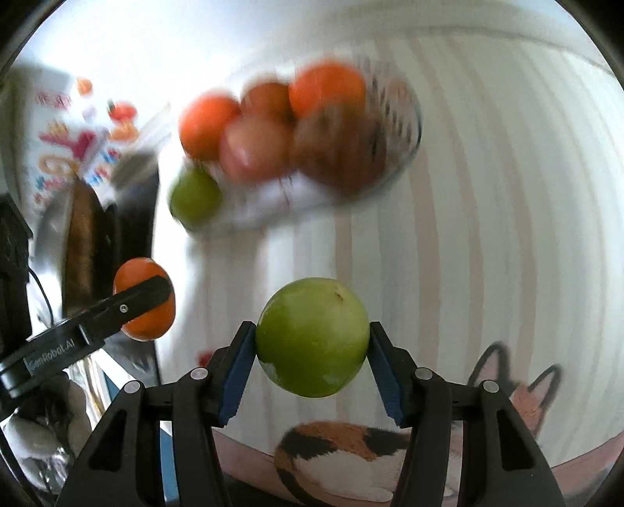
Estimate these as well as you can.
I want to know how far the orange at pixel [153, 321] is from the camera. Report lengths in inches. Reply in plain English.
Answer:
Approximately 5.3 inches.
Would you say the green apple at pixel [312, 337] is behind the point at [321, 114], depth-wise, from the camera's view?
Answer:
no
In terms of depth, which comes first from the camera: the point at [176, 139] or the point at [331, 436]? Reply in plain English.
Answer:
The point at [331, 436] sits closer.
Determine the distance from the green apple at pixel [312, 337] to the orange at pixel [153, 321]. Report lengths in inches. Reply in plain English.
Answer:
Roughly 4.4 inches in a straight line.
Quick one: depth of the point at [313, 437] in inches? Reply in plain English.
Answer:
Approximately 7.4 inches.
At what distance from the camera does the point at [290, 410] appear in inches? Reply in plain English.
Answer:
About 7.9 inches from the camera.
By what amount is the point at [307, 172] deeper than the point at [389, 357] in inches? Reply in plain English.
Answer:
Roughly 2.3 inches.
